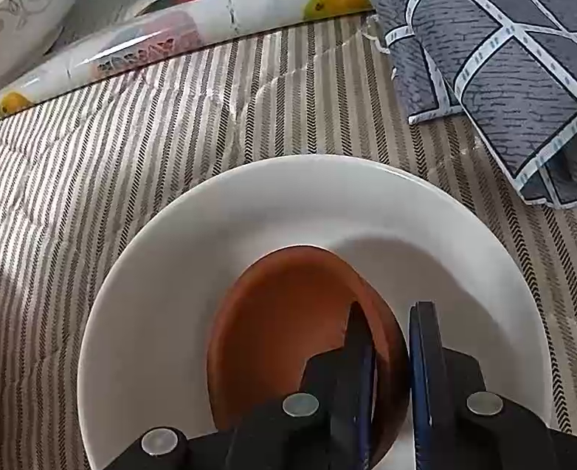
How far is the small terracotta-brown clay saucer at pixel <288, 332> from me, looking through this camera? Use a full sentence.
The scene depth at the small terracotta-brown clay saucer at pixel <288, 332> is 12.9 cm.
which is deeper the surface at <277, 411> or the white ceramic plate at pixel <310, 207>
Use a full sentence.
From the camera's viewpoint, the farther of the surface at <277, 411> and the white ceramic plate at pixel <310, 207> is the white ceramic plate at pixel <310, 207>.
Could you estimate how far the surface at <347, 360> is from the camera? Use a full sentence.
The surface at <347, 360> appears at a camera distance of 9.5 cm.
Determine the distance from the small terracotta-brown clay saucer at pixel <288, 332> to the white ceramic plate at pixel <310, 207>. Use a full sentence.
The estimated distance from the white ceramic plate at pixel <310, 207> to the small terracotta-brown clay saucer at pixel <288, 332> is 3.7 cm.
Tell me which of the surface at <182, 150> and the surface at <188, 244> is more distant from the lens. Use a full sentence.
Checking the surface at <182, 150> against the surface at <188, 244>, the farther from the camera turns out to be the surface at <182, 150>.
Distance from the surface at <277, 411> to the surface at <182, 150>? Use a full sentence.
The distance from the surface at <182, 150> to the surface at <277, 411> is 17.3 cm.
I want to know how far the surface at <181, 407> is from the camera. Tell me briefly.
The depth of the surface at <181, 407> is 13.5 cm.
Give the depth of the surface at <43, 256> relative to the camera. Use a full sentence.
The estimated depth of the surface at <43, 256> from the camera is 22.4 cm.
